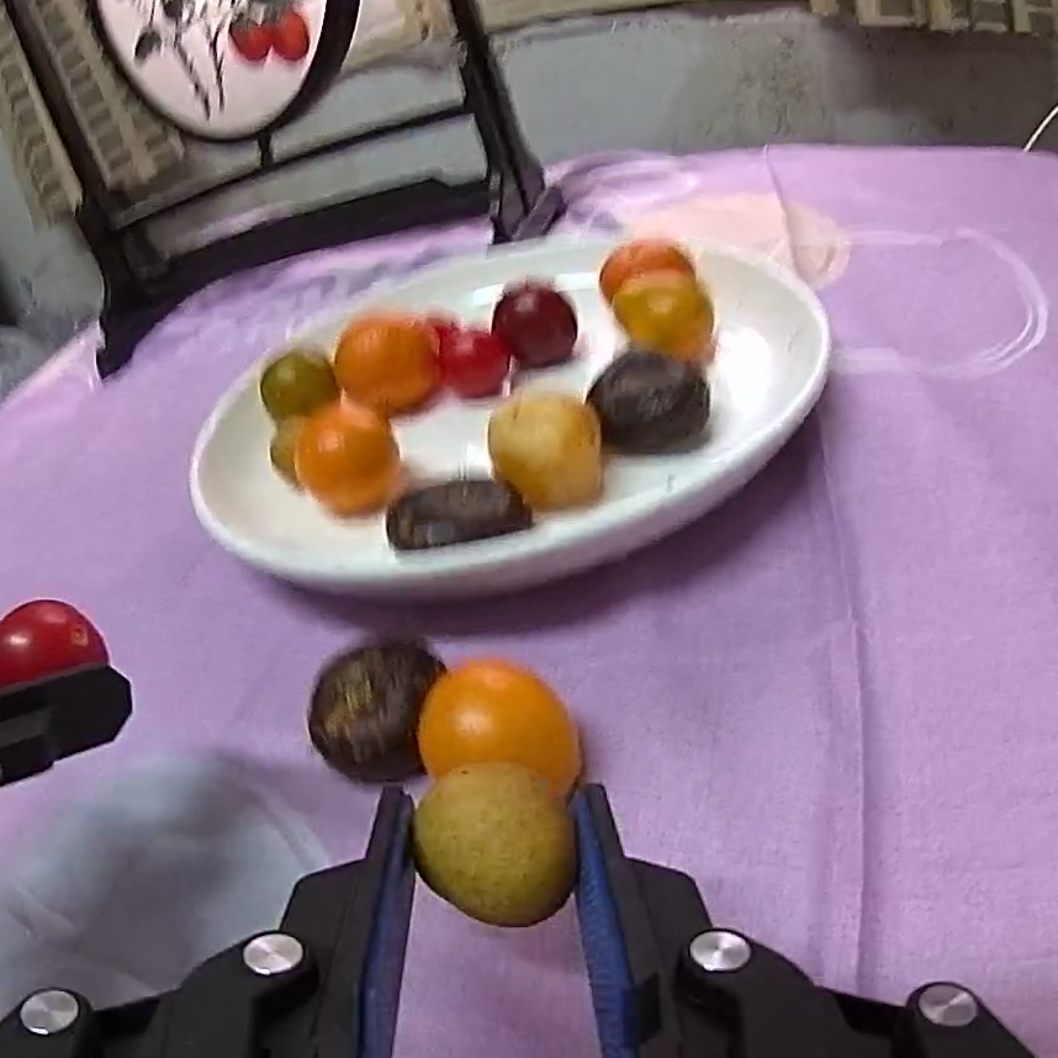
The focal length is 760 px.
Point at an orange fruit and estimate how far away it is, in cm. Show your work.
Location: (491, 710)
Edges: (422, 712), (577, 734)
Apparent size = sqrt((577 - 422)**2 + (734 - 712)**2) = 157 px
Real size ~ 3.6 cm
Depth = focal length * real size / apparent size = 760 * 3.6 / 157 = 17.4 cm
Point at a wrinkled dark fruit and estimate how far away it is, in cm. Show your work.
Location: (368, 699)
Edges: (356, 779), (387, 641)
Apparent size = sqrt((387 - 356)**2 + (779 - 641)**2) = 141 px
Real size ~ 3.8 cm
Depth = focal length * real size / apparent size = 760 * 3.8 / 141 = 20.5 cm
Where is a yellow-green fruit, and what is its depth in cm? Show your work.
Location: (491, 828)
Edges: (494, 763), (494, 925)
Apparent size = 925 - 763 = 162 px
Real size ~ 2.4 cm
Depth = focal length * real size / apparent size = 760 * 2.4 / 162 = 11.3 cm
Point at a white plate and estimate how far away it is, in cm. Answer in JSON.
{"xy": [771, 366], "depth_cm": 26.7}
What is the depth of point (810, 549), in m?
0.211
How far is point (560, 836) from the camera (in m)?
0.108
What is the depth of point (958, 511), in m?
0.197
